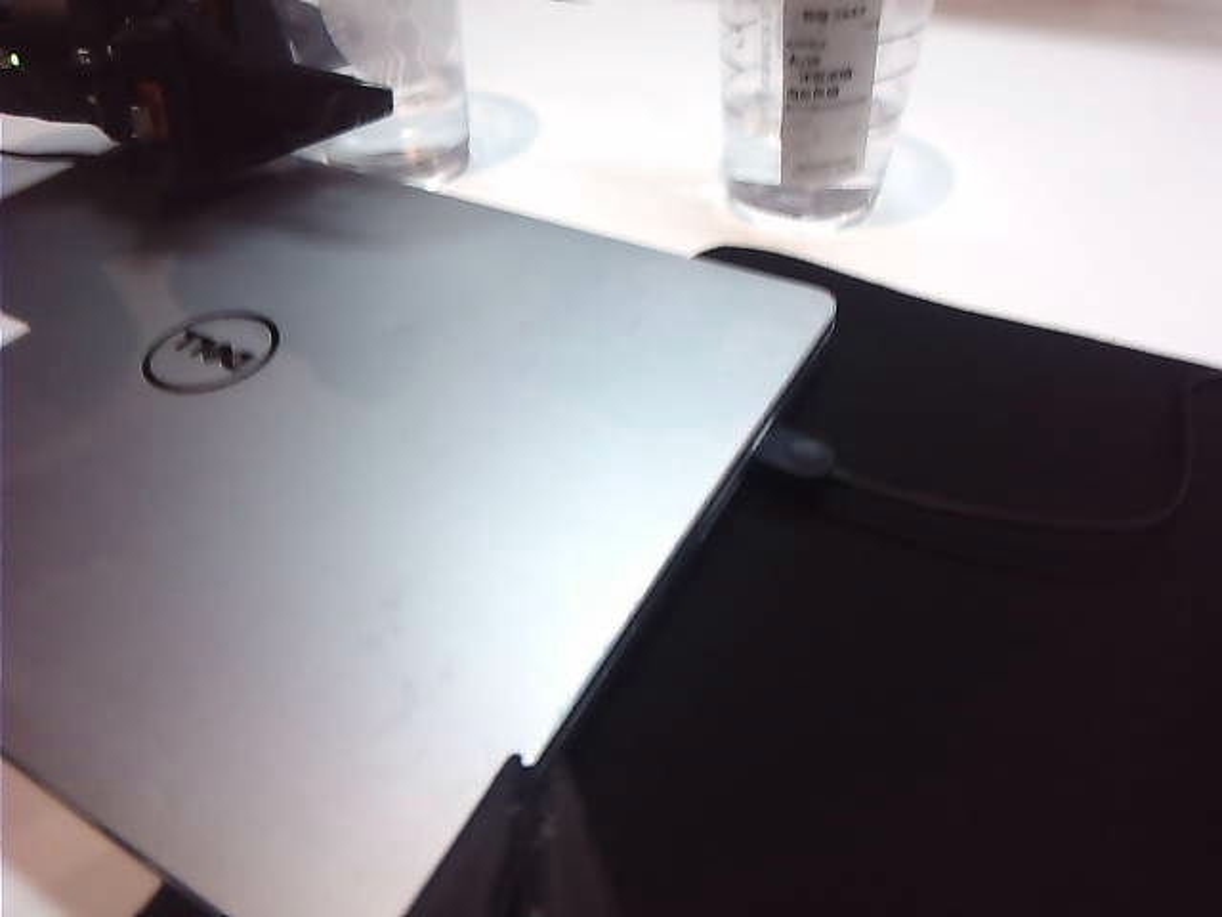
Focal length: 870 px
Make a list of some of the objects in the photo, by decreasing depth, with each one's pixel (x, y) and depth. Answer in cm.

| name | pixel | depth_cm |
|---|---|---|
| clear plastic cup | [413, 48] | 35.5 |
| clear plastic cup | [797, 144] | 32.6 |
| black cable | [791, 453] | 23.7 |
| silver laptop | [329, 497] | 22.3 |
| black desk mat | [848, 702] | 19.5 |

